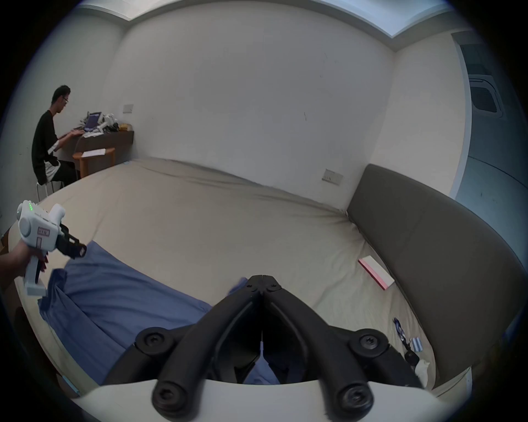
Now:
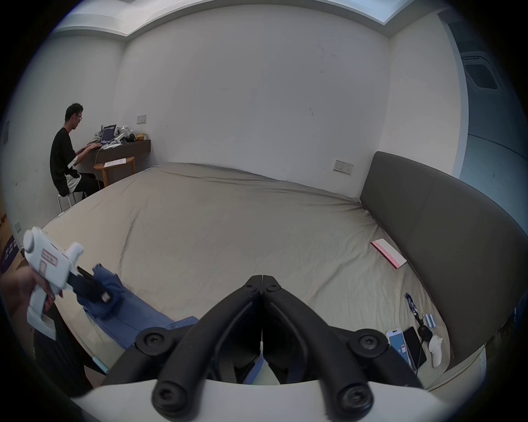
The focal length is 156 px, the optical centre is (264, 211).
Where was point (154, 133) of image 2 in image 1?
[139, 124]
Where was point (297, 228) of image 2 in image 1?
[280, 242]
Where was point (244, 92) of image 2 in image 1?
[236, 89]
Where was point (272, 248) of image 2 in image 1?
[251, 266]
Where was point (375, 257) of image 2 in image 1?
[362, 277]
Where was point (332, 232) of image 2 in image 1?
[318, 248]
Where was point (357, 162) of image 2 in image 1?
[347, 173]
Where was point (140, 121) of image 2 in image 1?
[126, 111]
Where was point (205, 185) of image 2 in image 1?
[183, 185]
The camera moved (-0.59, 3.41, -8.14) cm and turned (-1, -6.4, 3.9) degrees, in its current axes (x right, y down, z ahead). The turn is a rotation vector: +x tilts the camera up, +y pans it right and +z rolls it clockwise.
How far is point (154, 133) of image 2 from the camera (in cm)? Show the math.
Match in image 1: (139, 124)
Lens distortion: too large to triangulate
Depth: about 129.0 cm
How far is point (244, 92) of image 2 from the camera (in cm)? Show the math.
Match in image 1: (236, 89)
Lens distortion: too large to triangulate
Depth: about 106.0 cm
